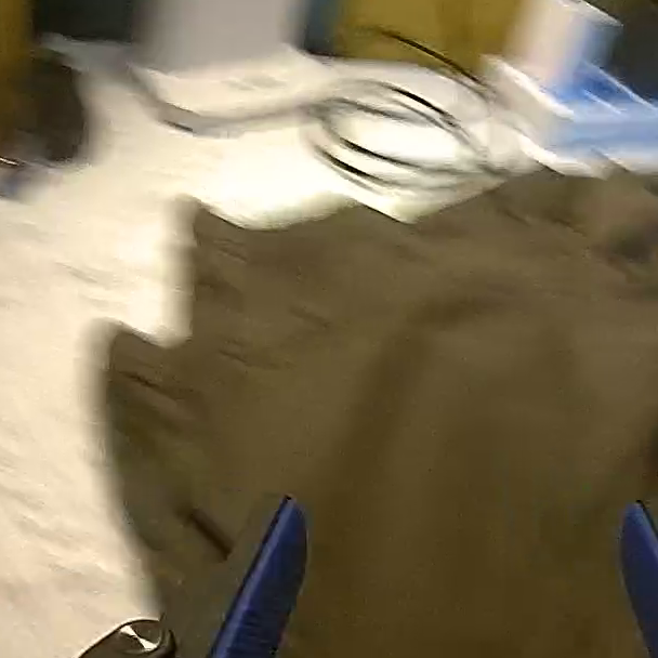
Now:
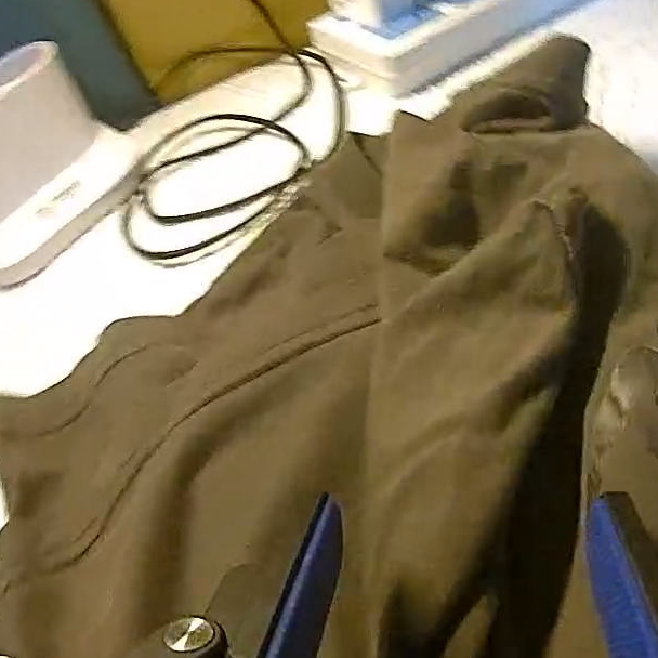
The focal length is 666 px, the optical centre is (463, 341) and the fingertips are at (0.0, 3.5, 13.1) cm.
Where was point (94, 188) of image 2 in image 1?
[287, 90]
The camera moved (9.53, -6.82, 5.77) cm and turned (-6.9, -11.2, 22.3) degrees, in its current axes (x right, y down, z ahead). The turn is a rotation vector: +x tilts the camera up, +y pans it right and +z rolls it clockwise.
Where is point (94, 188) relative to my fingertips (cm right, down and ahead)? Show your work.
Match in image 1: (287, 90)
Lens distortion: too large to triangulate
Estimated depth ~ 27.7 cm
Right of the camera ~ -17.6 cm
Down from the camera ~ -7.3 cm
From the fingertips = (right, down, depth) - fingertips = (-17.6, -7.3, 27.7) - (0.0, 3.5, 13.1) = (-17.6, -10.8, 14.6) cm
If I closed now, would that point be between the fingertips? no
